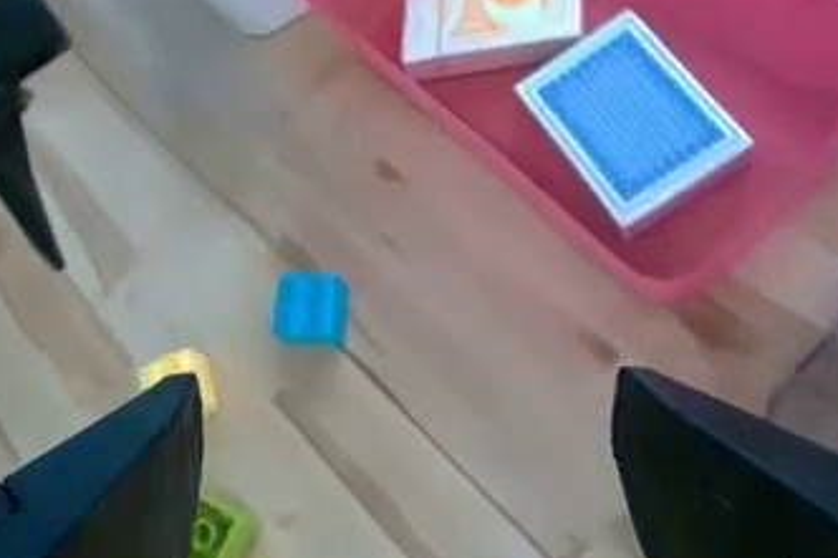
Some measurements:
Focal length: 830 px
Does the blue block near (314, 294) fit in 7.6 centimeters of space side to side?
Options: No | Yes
Yes
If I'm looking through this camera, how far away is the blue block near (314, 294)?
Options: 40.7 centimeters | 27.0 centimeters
40.7 centimeters
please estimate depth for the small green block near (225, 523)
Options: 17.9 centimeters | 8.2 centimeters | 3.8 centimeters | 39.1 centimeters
39.1 centimeters
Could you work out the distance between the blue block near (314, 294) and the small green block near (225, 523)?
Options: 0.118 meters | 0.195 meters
0.118 meters
